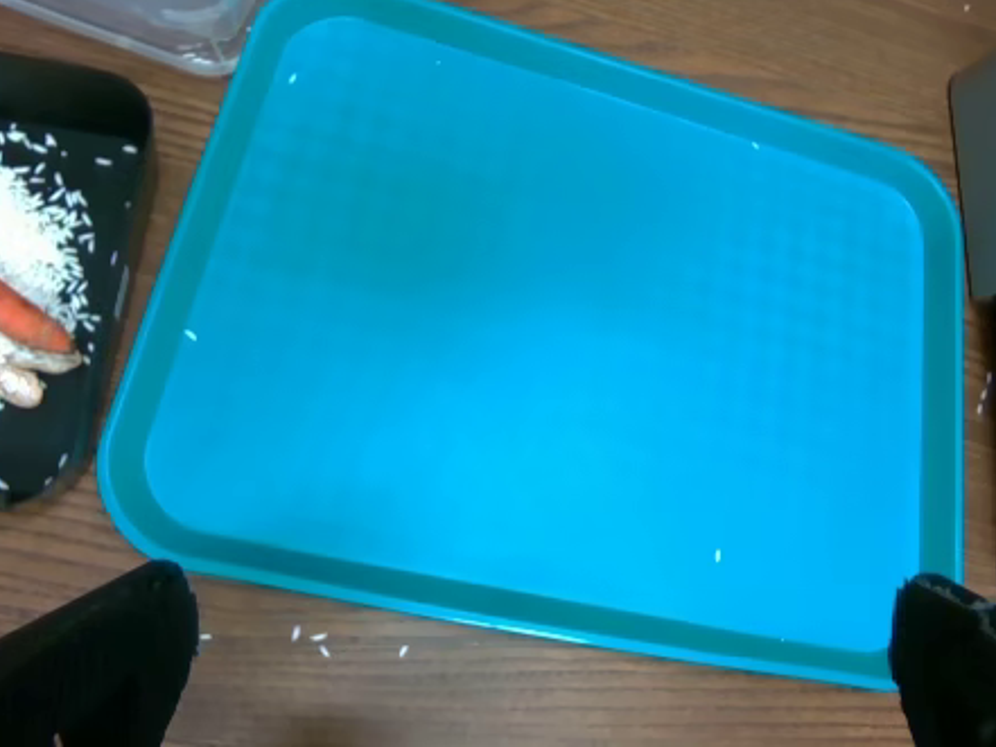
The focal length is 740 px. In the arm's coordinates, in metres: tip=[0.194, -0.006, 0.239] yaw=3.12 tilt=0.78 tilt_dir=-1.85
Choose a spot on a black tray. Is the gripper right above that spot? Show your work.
Black tray: at (71, 102)
Going straight down, the gripper lands at: (404, 570)
Gap right in the picture ≈ -0.162 m
Gap up in the picture ≈ 0.199 m
Picture right, in the arm's axes = (cos(yaw), sin(yaw)) = (cos(3.12), sin(3.12)) = (-1.000, 0.022)
Picture up, in the arm's axes = (-sin(yaw), cos(yaw)) = (-0.022, -1.000)
Move = gap right × picture right + gap up × picture up = -0.162 × (-1.000, 0.022) + 0.199 × (-0.022, -1.000) = (0.158, -0.203) m
Target = tip + move = (0.194, -0.006) + (0.158, -0.203) = (0.352, -0.209) m
Length of the move = √(0.158² + (-0.203)²) = 0.257 m
Lined up (within 0.02 m)? 0.257 ≥ 0.02, so no
